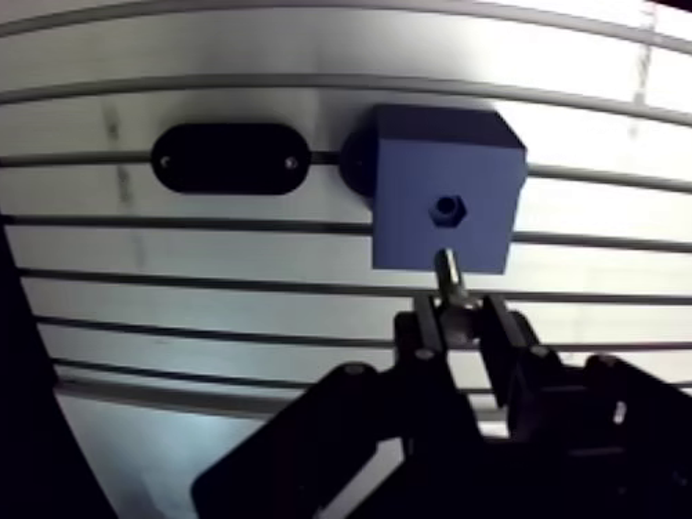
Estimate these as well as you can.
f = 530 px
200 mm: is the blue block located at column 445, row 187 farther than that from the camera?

yes

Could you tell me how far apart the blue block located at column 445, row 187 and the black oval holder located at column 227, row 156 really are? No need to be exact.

around 140 mm

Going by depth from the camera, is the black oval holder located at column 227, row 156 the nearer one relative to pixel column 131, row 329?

yes

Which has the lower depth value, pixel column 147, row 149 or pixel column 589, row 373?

pixel column 589, row 373

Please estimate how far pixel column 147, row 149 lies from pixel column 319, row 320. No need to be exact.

around 178 mm

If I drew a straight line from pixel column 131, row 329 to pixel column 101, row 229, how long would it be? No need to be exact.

around 97 mm

